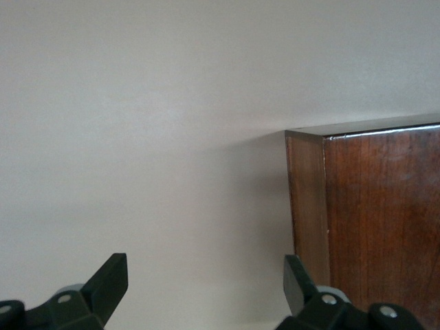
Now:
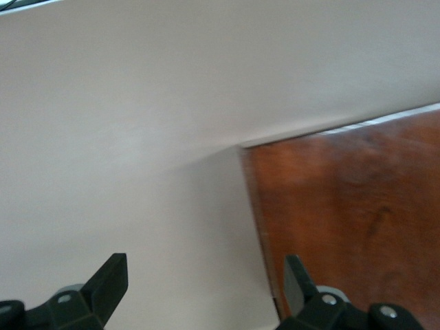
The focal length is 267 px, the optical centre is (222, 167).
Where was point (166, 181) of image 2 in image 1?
[203, 160]
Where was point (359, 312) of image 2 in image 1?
on the gripper
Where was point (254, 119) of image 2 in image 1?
[308, 104]
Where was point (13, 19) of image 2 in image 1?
out of view
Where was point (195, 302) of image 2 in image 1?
[218, 288]
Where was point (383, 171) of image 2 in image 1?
out of view
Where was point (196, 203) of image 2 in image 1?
[233, 187]
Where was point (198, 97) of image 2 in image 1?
[250, 74]
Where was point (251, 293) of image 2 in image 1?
[277, 285]
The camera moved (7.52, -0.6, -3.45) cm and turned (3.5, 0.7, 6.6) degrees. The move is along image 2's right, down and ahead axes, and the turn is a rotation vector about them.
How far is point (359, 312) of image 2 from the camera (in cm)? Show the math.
Same point in image 1: it moves with the camera, so can't triangulate
Depth ≈ 10.4 cm
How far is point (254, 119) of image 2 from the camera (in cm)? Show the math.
Same point in image 1: (308, 104)
Lens distortion: small
Corrected for the turn = (308, 104) rotated by (-3.5, -0.7, -6.6) degrees = (297, 112)
Disparity in x = 297 − 254 = 43 px
Pixels from centre = 297 − 222 = 75 px
Depth = (focal length × move right − pixels from centre × move ahead) ÷ disparity = (267 × 7.52 − 75 × (-3.45)) ÷ 43 = (2007.84 − (-258.75)) ÷ 43 = 2266.59 ÷ 43 = 52.7 cm
